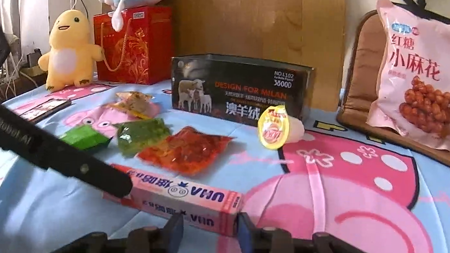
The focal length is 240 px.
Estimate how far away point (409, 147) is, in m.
0.267
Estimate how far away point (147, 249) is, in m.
0.080
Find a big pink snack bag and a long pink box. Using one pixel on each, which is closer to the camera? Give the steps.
Big pink snack bag: at (410, 87), depth ≈ 26.8 cm
Long pink box: at (208, 208), depth ≈ 14.2 cm
Depths: 14.2 < 26.8
Closer: long pink box
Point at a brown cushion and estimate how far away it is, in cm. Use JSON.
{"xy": [370, 39], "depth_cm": 33.6}
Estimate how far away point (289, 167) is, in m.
0.226
